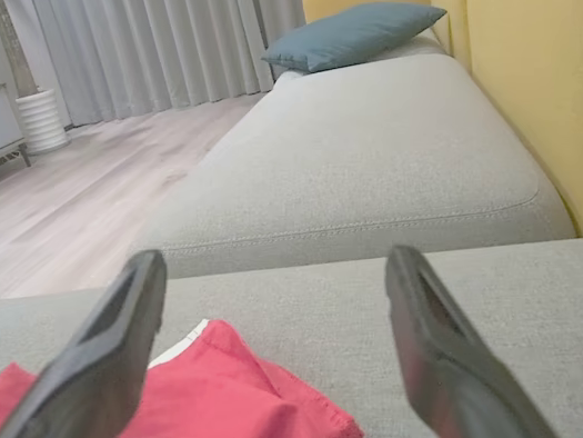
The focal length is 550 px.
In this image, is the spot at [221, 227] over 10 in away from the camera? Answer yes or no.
Yes

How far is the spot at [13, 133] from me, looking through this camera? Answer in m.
About 3.095 m

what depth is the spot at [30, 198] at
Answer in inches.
About 96.2 in

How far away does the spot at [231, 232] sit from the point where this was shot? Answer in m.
About 0.668 m

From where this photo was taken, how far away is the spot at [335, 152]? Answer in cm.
About 78.0 cm

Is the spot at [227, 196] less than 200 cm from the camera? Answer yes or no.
Yes

